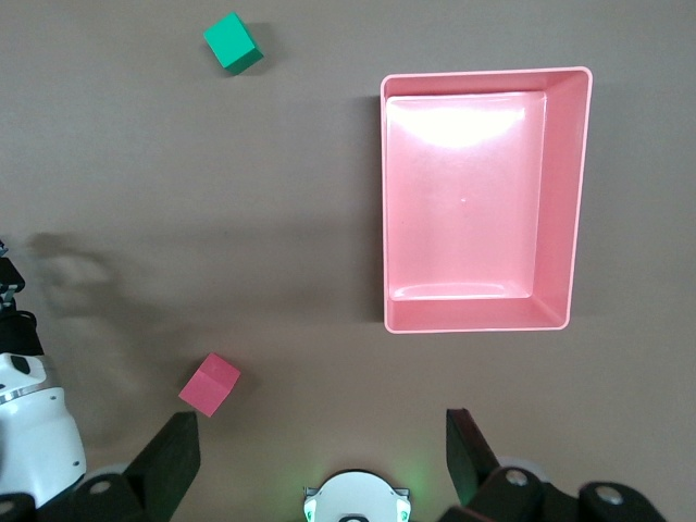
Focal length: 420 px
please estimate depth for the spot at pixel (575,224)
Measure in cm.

Close to 51.9 cm.

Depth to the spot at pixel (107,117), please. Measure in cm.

60.4 cm from the camera.

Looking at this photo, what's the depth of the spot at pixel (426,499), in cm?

Somewhere near 75.0 cm.

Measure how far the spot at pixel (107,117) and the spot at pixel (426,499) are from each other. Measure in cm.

Just about 81.5 cm.

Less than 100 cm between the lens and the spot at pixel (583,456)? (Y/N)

Y

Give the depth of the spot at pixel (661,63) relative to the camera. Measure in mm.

Depth: 553 mm.

